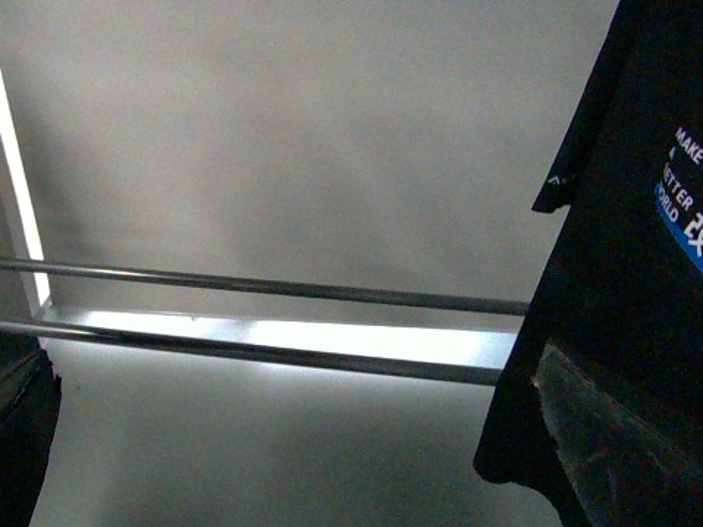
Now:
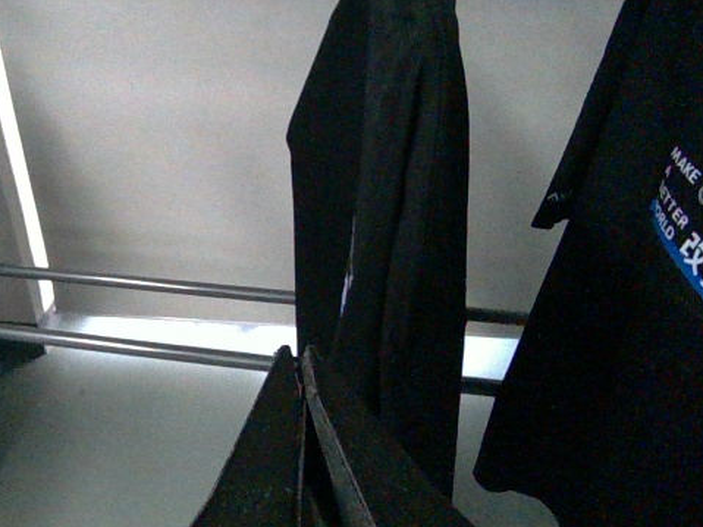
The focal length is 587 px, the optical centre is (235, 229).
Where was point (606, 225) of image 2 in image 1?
[609, 209]
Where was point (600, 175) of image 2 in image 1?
[603, 159]
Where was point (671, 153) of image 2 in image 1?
[675, 134]
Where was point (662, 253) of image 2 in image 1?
[666, 235]
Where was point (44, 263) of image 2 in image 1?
[40, 257]
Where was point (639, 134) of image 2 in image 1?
[642, 116]
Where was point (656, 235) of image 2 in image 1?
[660, 218]
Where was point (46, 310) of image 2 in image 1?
[42, 304]
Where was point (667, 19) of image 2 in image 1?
[670, 0]
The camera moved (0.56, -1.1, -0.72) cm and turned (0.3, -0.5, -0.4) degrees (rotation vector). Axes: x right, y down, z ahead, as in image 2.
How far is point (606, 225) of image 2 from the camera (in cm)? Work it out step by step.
Match in image 1: (609, 209)
Lens distortion: small
Without the rotation = (609, 209) rotated by (-0.3, 0.5, 0.4) degrees = (616, 215)
Disparity in x = 616 - 606 = 10 px
Pixels from centre = 616 - 235 = 381 px
Depth = (focal length * move right - pixels from centre * move ahead) / disparity = (587 * 0.56 - 381 * (-0.72)) / 10 = (328.72 - (-274.32)) / 10 = 603.04 / 10 = 60.3 cm
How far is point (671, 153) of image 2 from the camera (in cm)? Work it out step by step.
Match in image 1: (675, 134)
Lens distortion: small
Without the rotation = (675, 134) rotated by (-0.3, 0.5, 0.4) degrees = (683, 140)
Disparity in y = 140 - 153 = -13 px
Pixels from centre = 140 - 229 = -89 px
Depth = (focal length * move down - pixels from centre * move ahead) / disparity = (587 * (-1.1) - (-89) * (-0.72)) / (-13) = (-645.7 - 64.08) / (-13) = -709.78 / (-13) = 54.6 cm
